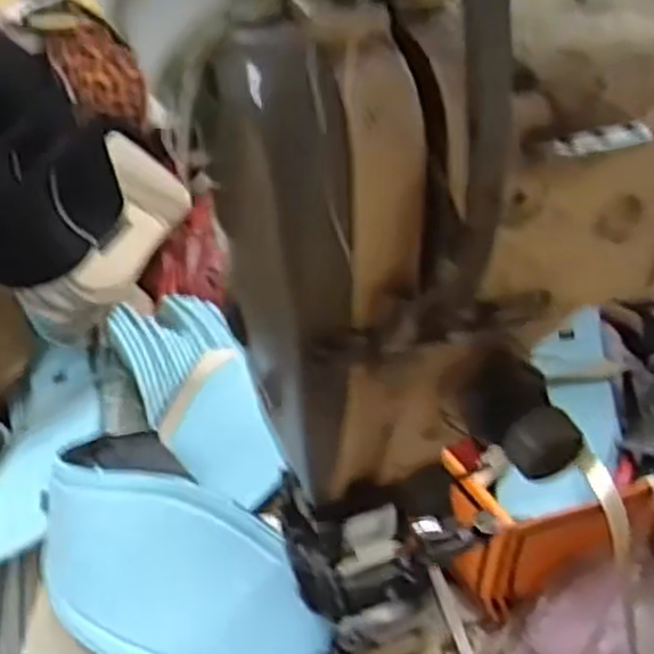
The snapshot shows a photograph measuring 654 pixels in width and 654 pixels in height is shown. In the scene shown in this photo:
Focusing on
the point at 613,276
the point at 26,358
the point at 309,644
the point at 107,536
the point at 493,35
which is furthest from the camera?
the point at 26,358

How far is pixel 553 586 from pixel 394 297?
1.159 feet

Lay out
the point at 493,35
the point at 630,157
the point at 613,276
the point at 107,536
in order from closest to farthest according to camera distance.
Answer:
the point at 493,35
the point at 630,157
the point at 613,276
the point at 107,536

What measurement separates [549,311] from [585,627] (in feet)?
1.08

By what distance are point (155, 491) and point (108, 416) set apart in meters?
0.18

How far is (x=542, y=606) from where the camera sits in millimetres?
505

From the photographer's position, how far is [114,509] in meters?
0.37

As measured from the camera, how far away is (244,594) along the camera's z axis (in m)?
0.34

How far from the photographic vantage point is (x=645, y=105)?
0.676 ft

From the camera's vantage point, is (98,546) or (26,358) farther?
(26,358)

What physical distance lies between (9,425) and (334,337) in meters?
0.42

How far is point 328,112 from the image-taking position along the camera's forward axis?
183 mm

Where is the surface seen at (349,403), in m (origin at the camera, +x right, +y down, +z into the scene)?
(0.006, 0.021, 0.233)

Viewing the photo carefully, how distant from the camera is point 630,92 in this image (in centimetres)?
20.6

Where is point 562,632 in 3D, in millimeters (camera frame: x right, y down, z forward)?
(141, 183, 501)

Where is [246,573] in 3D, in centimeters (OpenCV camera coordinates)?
(-3.3, 10.1, 34.2)

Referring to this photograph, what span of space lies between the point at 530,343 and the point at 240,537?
16.7 centimetres

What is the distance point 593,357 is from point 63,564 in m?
0.39

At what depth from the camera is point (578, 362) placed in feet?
1.99

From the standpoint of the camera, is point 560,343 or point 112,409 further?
point 560,343

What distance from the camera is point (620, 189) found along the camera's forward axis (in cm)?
22.0

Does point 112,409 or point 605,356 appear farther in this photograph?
point 605,356

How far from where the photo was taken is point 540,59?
197 mm
